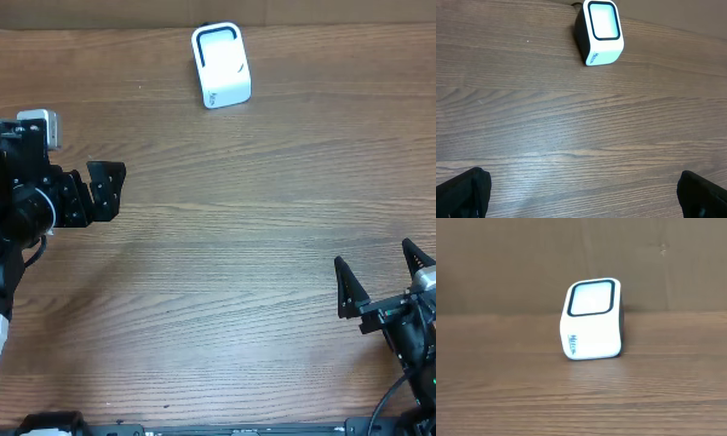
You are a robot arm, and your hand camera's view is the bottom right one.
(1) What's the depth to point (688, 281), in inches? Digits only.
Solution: 24
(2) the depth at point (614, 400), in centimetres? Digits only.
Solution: 43
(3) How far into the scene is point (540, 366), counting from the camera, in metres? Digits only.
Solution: 0.54
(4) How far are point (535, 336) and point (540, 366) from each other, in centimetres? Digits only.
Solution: 12
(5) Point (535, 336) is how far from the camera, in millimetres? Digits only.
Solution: 651
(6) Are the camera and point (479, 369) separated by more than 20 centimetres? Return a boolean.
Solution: true
